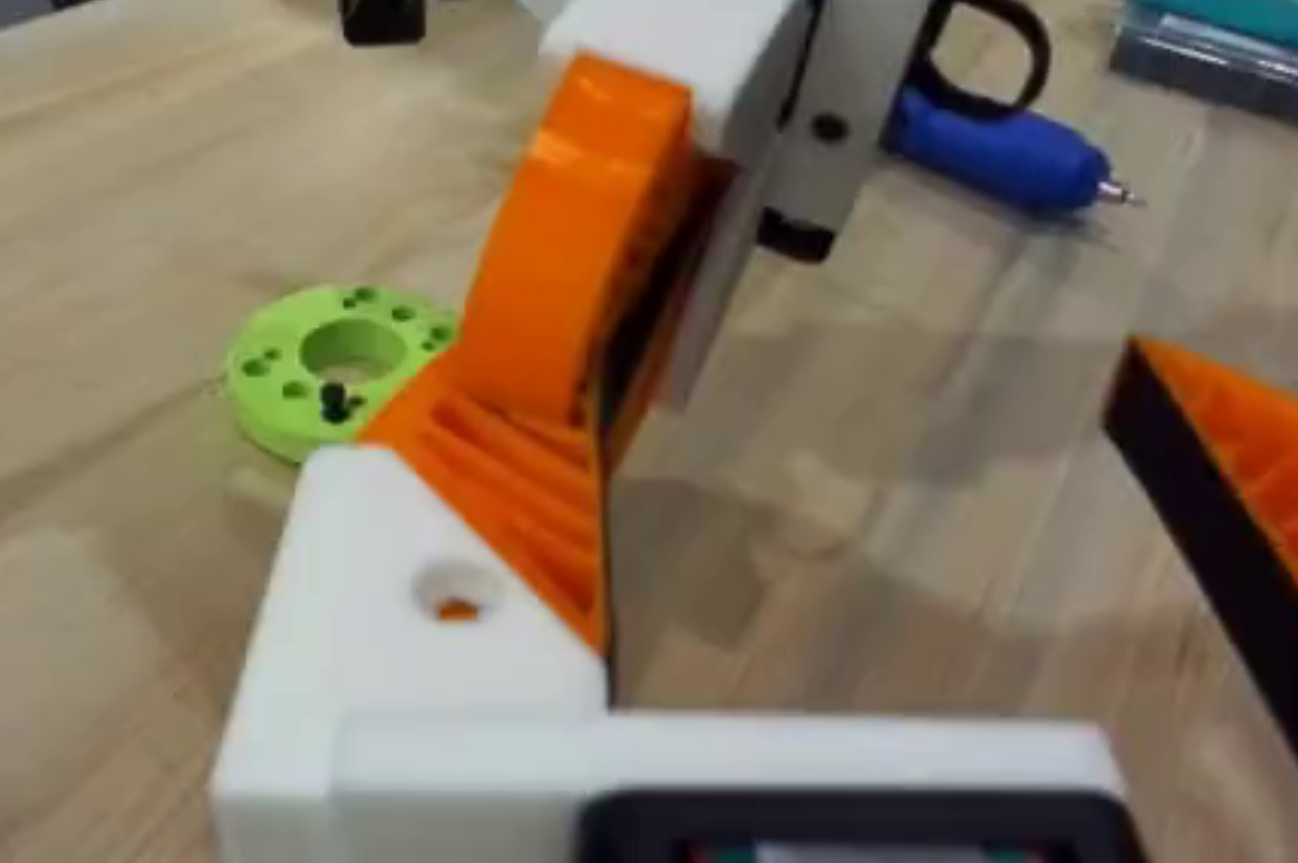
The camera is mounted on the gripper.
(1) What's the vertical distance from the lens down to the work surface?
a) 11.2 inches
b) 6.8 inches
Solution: a
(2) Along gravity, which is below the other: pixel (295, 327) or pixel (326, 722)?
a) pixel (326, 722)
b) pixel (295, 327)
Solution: b
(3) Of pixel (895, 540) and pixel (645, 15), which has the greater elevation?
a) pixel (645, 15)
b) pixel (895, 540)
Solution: a
